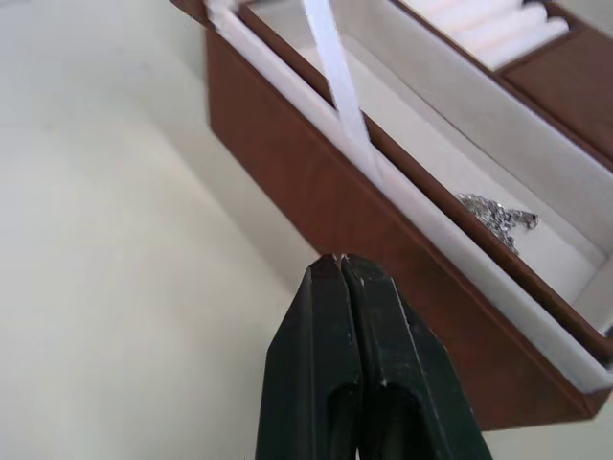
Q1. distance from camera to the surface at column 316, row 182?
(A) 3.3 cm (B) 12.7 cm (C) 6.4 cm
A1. (B)

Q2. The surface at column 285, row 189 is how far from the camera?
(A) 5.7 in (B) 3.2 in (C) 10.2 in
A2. (A)

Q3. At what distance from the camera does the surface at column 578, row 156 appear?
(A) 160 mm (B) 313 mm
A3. (A)

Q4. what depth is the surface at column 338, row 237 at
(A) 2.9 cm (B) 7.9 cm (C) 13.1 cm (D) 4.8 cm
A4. (C)

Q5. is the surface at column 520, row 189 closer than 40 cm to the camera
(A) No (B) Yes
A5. (B)

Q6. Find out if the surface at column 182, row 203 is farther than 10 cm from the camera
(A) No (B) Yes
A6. (B)

